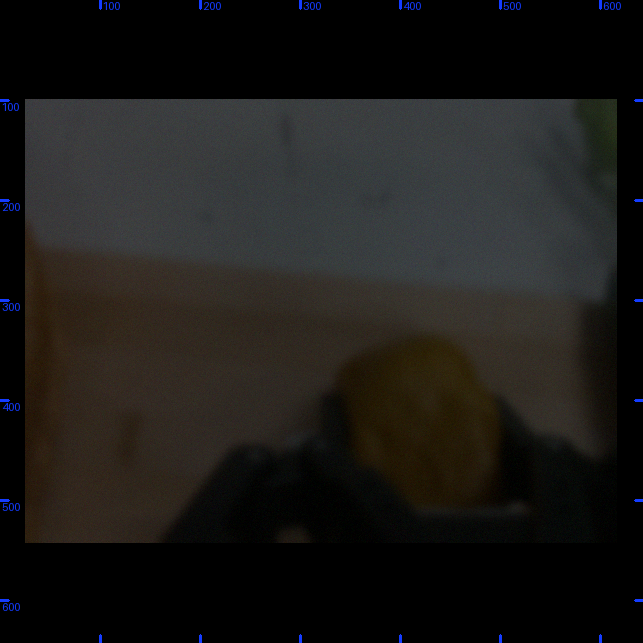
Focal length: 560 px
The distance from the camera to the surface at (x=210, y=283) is 0.252m.
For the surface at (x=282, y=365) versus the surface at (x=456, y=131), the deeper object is the surface at (x=456, y=131).
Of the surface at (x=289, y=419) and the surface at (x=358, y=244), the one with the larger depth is the surface at (x=358, y=244).
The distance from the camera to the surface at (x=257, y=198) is 0.290m.
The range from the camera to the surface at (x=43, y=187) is 0.294m.
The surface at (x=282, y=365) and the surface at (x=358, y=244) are 0.080m apart.
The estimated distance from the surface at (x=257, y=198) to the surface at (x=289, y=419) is 0.122m.
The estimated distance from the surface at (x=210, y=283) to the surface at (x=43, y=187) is 0.117m.
